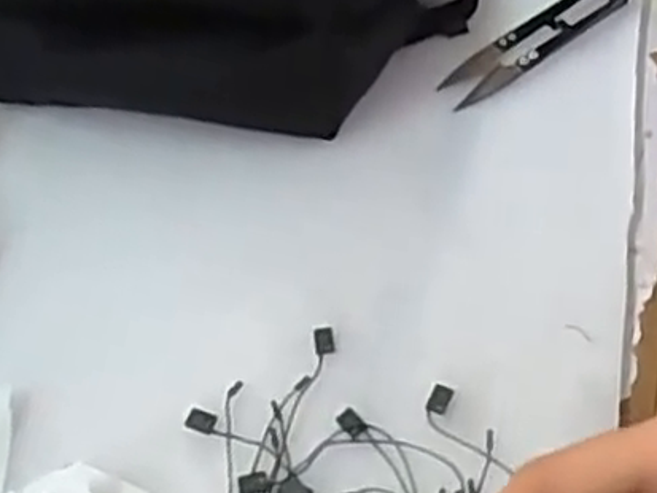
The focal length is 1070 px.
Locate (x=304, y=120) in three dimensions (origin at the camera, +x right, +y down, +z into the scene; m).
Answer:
(-0.010, -0.053, 0.450)

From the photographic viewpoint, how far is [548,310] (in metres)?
0.403

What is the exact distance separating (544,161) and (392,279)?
0.275 feet

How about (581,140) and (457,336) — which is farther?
(581,140)

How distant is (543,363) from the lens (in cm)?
39.2

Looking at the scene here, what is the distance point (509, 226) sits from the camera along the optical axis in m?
0.426

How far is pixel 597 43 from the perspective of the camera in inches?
18.34

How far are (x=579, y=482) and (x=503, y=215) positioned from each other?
0.178 meters

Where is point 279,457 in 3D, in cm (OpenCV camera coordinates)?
(-1.7, 7.3, 38.2)

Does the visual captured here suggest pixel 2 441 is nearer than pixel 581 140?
Yes

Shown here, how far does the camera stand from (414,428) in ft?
1.255

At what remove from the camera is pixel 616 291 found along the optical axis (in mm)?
408

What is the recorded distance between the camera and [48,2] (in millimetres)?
433

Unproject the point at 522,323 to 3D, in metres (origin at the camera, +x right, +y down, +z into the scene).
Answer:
(0.073, 0.029, 0.401)

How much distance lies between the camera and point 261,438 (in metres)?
0.387

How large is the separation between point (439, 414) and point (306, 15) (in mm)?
170

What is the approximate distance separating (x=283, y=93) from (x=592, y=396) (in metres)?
0.175

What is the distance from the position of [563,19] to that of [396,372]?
7.32 inches

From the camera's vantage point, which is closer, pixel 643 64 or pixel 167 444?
pixel 167 444

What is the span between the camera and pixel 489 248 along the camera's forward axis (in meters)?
0.423

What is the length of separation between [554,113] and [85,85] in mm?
200
